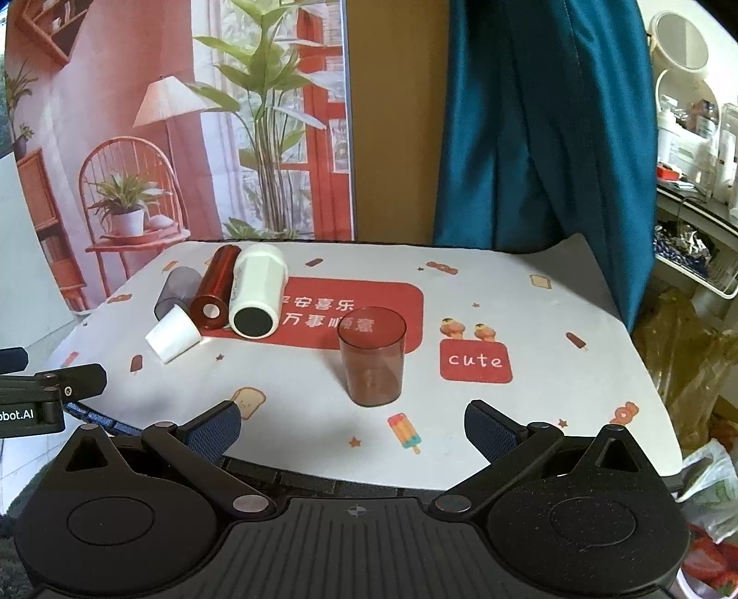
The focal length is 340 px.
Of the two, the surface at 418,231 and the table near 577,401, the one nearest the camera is the table near 577,401.
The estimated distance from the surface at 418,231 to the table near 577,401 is 517 mm.
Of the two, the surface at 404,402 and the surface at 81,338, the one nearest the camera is the surface at 404,402.
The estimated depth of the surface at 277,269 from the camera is 499 mm.
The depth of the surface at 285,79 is 683 mm.
